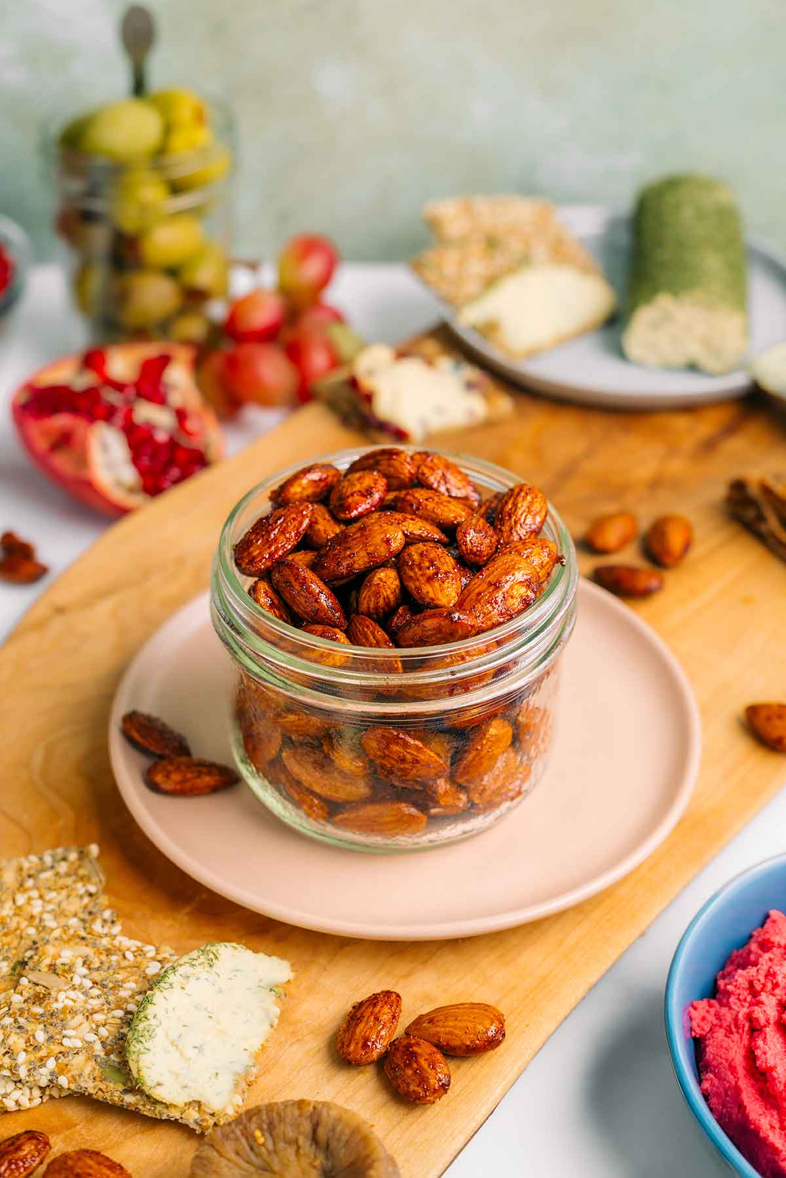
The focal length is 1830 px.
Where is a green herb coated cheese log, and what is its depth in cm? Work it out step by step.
Pixel: (686, 277)
Endpoints: (686, 367), (688, 175)
Span in the image = √((688 - 686)² + (367 - 175)²) = 192 px
Real span ≈ 7.9 cm
Distance from the camera = focal length × real span / span in the image = 1830 × 7.9 / 192 = 75.3 cm
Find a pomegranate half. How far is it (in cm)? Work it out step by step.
Pixel: (118, 423)
Endpoints: (14, 423), (217, 420)
Span in the image = √((217 - 14)² + (423 - 420)²) = 203 px
Real span ≈ 7.8 cm
Distance from the camera = focal length × real span / span in the image = 1830 × 7.8 / 203 = 70.3 cm
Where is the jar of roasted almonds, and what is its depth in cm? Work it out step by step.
Pixel: (395, 645)
Endpoints: (384, 850), (402, 447)
Span in the image = √((402 - 384)² + (850 - 447)²) = 403 px
Real span ≈ 11.2 cm
Distance from the camera = focal length × real span / span in the image = 1830 × 11.2 / 403 = 50.9 cm
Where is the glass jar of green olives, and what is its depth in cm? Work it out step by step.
Pixel: (145, 212)
Endpoints: (145, 337), (147, 97)
Span in the image = √((147 - 145)² + (337 - 97)²) = 240 px
Real span ≈ 9.8 cm
Distance from the camera = focal length × real span / span in the image = 1830 × 9.8 / 240 = 74.7 cm
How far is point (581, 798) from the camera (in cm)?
54.9
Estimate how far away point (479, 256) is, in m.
0.786
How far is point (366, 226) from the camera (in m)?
0.915
